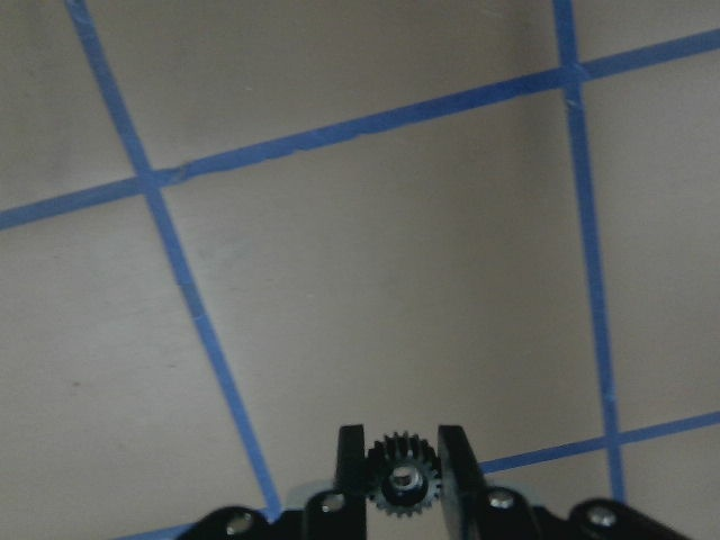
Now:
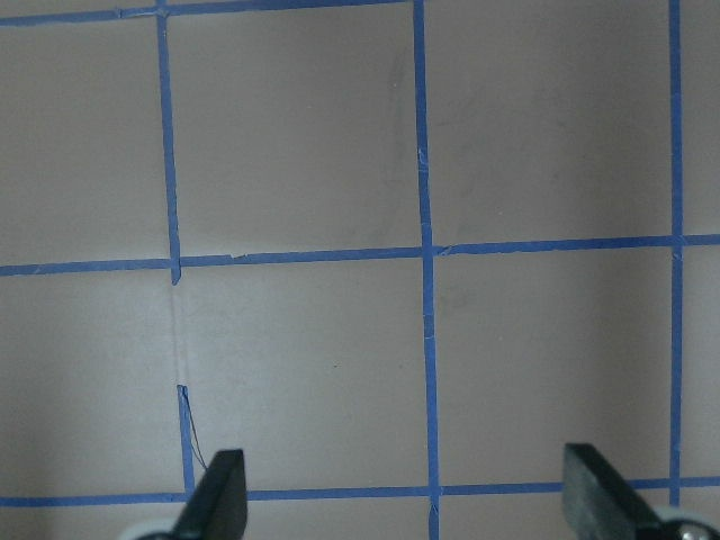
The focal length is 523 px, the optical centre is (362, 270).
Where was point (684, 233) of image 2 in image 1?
[581, 59]
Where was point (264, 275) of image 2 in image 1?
out of view
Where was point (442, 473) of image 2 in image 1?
[278, 487]
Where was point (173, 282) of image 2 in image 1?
out of view
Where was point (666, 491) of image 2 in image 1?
[602, 452]
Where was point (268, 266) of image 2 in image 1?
out of view
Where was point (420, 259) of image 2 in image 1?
[140, 197]
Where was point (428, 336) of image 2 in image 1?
[197, 316]
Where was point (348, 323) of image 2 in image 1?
[69, 321]
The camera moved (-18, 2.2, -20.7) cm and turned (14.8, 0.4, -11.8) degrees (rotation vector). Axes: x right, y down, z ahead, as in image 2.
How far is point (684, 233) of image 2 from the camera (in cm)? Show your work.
Match in image 1: (581, 59)
Lens distortion: small
Without the rotation = (581, 59) rotated by (-14.8, -0.4, 11.8) degrees = (588, 248)
Disparity in x = 588 - 684 = -96 px
Pixels from centre = 588 - 362 = 226 px
Depth = (focal length × move right - pixels from centre × move ahead) / disparity = (523 × (-18) - 226 × (-20.7)) / (-96) = (-9414 - (-4678.2)) / (-96) = -4735.8 / (-96) = 49.3 cm
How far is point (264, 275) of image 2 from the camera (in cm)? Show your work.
Match in image 1: out of view, so can't triangulate
Estimated depth ≈ 51.2 cm
